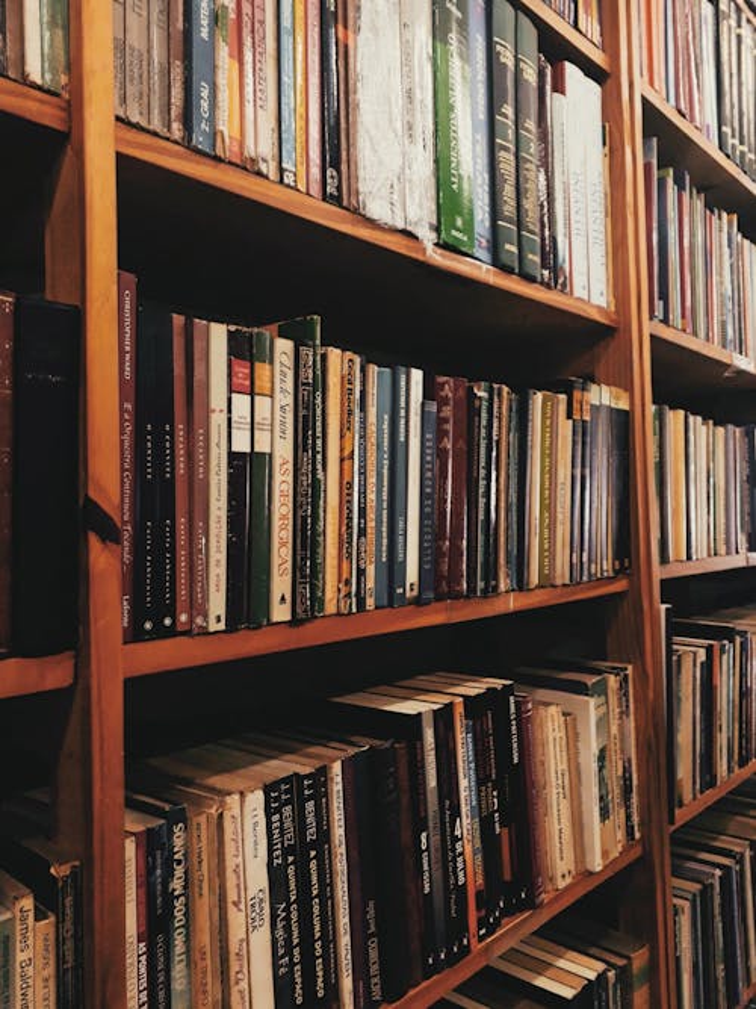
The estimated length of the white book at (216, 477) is 8.4 inches.
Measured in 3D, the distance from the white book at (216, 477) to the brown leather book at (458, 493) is 10.8 inches.
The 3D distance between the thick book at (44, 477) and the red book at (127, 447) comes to 2.5 inches.
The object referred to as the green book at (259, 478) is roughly 8.5 inches long.
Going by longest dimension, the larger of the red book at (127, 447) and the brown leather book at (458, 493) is the red book.
